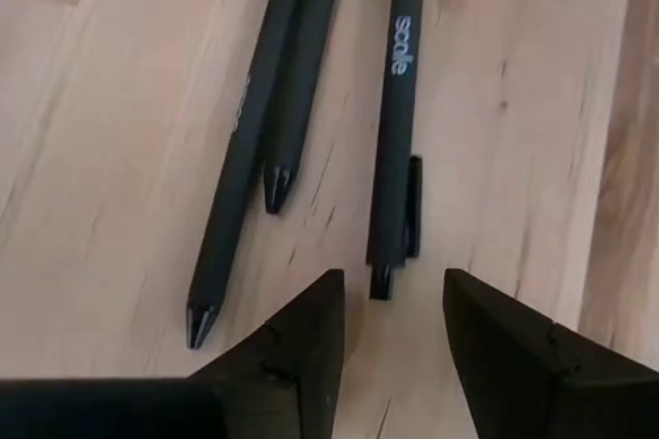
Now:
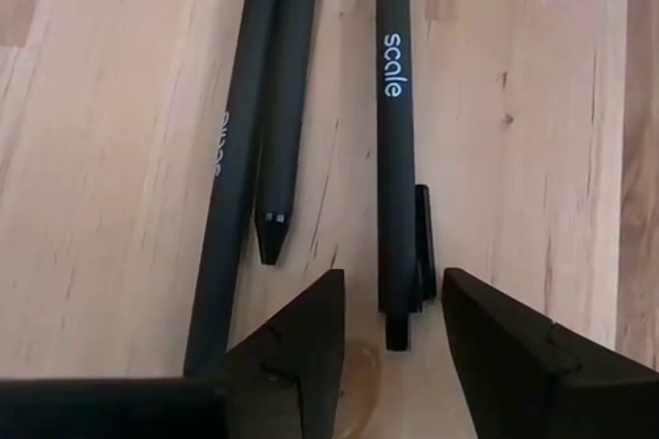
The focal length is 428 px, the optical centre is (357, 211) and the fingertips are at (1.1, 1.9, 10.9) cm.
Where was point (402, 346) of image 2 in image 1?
[384, 295]
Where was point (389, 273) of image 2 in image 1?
[378, 232]
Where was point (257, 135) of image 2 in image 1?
[274, 95]
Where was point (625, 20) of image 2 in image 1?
[622, 25]
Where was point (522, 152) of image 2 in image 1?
[513, 136]
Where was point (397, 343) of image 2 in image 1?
[379, 293]
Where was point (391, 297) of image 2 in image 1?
[378, 253]
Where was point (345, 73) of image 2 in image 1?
[360, 53]
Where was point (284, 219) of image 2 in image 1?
[289, 175]
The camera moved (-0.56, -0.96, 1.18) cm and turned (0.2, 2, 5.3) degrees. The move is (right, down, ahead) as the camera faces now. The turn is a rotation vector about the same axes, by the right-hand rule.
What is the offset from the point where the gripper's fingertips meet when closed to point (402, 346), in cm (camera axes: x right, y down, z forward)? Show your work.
Match in image 1: (384, 295)
Lens distortion: small
Corrected for the turn = (384, 295) rotated by (-0.2, -2, -5.3) degrees = (377, 294)
Parallax in y = 294 - 346 = -52 px
Pixels from centre = 294 - 211 = 83 px
Depth = (focal length · move down - pixels from centre · move ahead) / parallax = (428 · (-0.96) - 83 · 1.18) / (-52) = (-410.88 - 97.94) / (-52) = -508.82 / (-52) = 9.8 cm
Right of the camera = (x - centre x) · depth / focal length = (402 - 357) · 9.8 / 428 = 1.0 cm
Down from the camera = (y - centre y) · depth / focal length = (346 - 211) · 9.8 / 428 = 3.1 cm
From the fingertips = (right, down, depth) - fingertips = (1.0, 3.1, 9.8) - (1.1, 1.9, 10.9) = (-0.1, 1.2, -1.1) cm
Is that point where the fingertips would close? yes
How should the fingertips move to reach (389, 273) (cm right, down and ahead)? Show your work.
Match in image 1: (378, 232)
Lens distortion: small
Corrected for the turn = (378, 232) rotated by (-0.2, -2, -5.3) degrees = (365, 232)
Parallax in y = 232 - 273 = -41 px
Pixels from centre = 232 - 211 = 21 px
Depth = (focal length · move down - pixels from centre · move ahead) / parallax = (428 · (-0.96) - 21 · 1.18) / (-41) = (-410.88 - 24.78) / (-41) = -435.66 / (-41) = 10.6 cm
Right of the camera = (x - centre x) · depth / focal length = (389 - 357) · 10.6 / 428 = 0.8 cm
Down from the camera = (y - centre y) · depth / focal length = (273 - 211) · 10.6 / 428 = 1.5 cm
From the fingertips = (right, down, depth) - fingertips = (0.8, 1.5, 10.6) - (1.1, 1.9, 10.9) = (-0.3, -0.4, -0.3) cm
Is that point where the fingertips would close? yes
